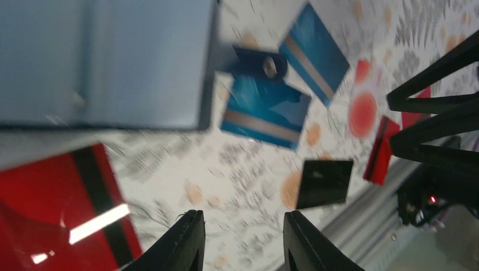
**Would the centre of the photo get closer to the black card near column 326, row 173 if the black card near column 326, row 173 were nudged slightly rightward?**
no

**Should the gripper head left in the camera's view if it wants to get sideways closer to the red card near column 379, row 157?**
no

